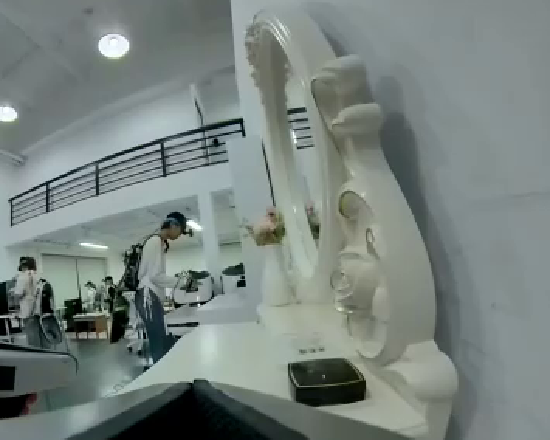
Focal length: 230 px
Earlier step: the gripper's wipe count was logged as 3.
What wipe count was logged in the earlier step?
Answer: The logged wipe count was 3.
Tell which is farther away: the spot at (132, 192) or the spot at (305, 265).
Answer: spot at (132, 192)
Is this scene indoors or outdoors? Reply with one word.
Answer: Indoors
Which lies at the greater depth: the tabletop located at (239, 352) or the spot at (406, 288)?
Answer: tabletop located at (239, 352)
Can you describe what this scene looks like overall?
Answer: A white dressing table with an ornate mirror stands against a wall, with a dark box and a vase of flowers on it. Behind it is a large, bright room where a person wearing a cap and a backpack stands at a work surface. More people and desks are further back, and a railing runs along an upper level.
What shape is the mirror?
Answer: The mirror is oval.
